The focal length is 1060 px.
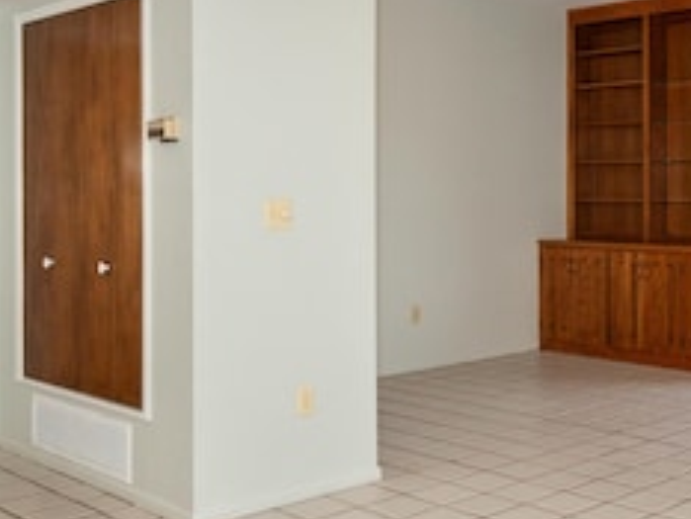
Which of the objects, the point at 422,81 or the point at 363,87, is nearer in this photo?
the point at 363,87

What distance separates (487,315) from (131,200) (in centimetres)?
389

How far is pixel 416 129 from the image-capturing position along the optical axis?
752 centimetres

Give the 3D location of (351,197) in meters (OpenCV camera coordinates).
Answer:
(0.04, -0.28, 4.76)

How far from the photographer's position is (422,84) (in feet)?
24.7

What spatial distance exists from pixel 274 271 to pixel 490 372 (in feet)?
10.7

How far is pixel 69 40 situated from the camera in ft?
17.2

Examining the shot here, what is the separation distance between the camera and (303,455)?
471 cm

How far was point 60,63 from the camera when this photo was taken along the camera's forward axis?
17.5ft

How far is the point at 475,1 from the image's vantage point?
781cm

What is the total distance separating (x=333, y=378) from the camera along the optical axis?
4.77 m

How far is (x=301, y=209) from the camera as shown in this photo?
182 inches

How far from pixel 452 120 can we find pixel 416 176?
1.74ft

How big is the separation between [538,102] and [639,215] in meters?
1.22

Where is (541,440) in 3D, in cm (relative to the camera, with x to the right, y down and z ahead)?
(102, 94, 547)

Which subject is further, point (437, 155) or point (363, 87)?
point (437, 155)

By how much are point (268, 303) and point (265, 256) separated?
20 centimetres

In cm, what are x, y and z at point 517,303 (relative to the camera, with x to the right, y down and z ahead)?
(136, 35, 825)

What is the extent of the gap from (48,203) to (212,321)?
4.83 ft

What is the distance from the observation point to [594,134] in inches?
334
